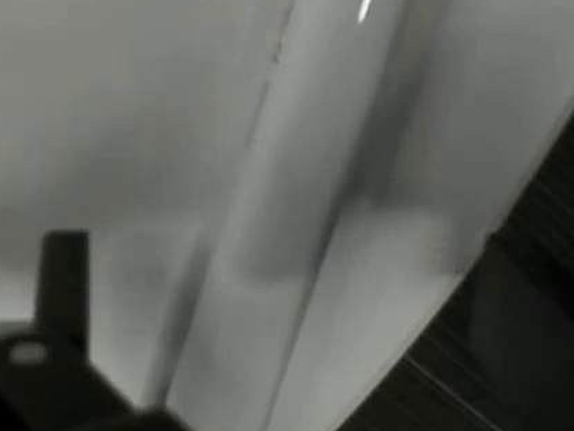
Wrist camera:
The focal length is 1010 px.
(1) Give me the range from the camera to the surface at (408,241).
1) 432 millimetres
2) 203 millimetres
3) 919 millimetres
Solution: 2
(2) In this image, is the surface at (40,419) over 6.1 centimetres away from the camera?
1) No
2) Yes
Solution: 2
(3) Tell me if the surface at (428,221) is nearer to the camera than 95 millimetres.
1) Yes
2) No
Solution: 2
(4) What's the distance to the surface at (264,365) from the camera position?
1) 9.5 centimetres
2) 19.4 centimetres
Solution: 2
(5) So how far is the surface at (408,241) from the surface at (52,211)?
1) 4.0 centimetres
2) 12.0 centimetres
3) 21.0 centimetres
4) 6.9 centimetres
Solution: 4
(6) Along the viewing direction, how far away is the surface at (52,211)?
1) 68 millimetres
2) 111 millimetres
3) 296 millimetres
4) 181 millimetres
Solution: 4
